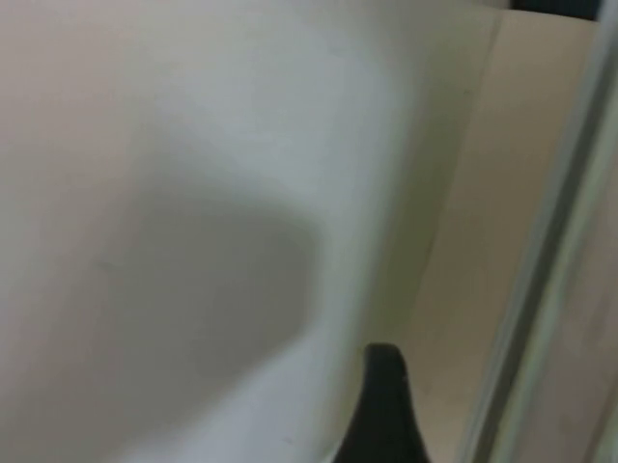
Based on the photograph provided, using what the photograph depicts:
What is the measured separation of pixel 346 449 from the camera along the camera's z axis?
0.246 ft

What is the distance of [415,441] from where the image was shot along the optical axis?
0.252 feet

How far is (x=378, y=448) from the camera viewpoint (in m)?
0.075

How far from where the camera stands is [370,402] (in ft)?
0.283

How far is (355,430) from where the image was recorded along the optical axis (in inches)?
3.11
